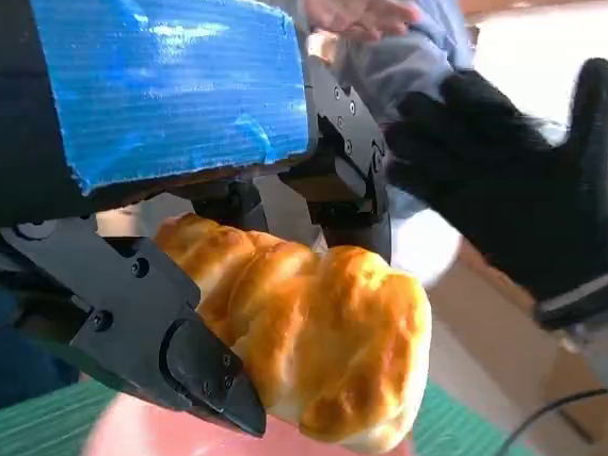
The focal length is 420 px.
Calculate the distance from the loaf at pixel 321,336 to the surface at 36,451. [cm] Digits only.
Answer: 34.4
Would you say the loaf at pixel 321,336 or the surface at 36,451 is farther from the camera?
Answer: surface at 36,451
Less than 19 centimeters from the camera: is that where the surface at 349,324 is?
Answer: Yes.
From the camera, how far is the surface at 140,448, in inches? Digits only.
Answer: 10.7
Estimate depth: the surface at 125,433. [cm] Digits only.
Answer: 25.8
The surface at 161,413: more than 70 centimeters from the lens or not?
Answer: No.
